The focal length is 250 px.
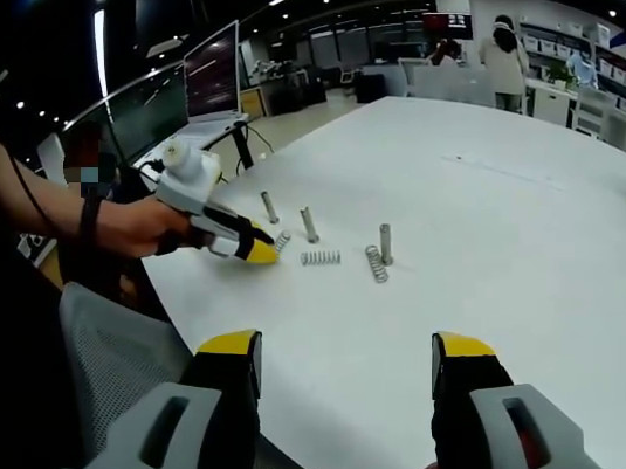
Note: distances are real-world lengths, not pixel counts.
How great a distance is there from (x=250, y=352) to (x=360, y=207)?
1.116ft

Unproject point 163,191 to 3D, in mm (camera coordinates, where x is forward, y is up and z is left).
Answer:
(240, 47, 170)

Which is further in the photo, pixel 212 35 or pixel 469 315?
pixel 212 35

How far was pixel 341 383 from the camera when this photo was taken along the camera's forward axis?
0.203m

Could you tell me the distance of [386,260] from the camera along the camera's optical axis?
0.295m

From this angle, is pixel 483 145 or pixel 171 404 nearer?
pixel 171 404

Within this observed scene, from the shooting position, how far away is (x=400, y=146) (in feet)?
1.818

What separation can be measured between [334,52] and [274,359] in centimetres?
563.1

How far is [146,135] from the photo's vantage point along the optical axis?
13.975 ft

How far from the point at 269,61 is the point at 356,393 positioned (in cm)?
597.8

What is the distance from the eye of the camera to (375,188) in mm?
434

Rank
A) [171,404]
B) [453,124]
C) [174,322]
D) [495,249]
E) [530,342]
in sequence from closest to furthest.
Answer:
[171,404], [530,342], [495,249], [174,322], [453,124]

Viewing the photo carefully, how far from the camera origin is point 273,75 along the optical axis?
4.485 m

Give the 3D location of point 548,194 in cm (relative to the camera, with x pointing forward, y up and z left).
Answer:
(30.1, 7.3, -43.5)

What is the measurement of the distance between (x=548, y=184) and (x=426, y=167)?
275mm

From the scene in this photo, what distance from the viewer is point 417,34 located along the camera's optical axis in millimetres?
3162

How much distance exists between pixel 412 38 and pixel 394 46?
404 millimetres

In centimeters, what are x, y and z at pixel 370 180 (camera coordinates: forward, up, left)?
(45.9, 10.4, -10.9)

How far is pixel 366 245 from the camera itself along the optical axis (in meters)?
0.333

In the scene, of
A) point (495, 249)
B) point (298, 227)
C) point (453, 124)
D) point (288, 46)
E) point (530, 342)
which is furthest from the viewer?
point (288, 46)

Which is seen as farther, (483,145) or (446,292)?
(483,145)

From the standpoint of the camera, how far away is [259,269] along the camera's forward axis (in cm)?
34.8

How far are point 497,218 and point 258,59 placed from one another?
599.9 cm
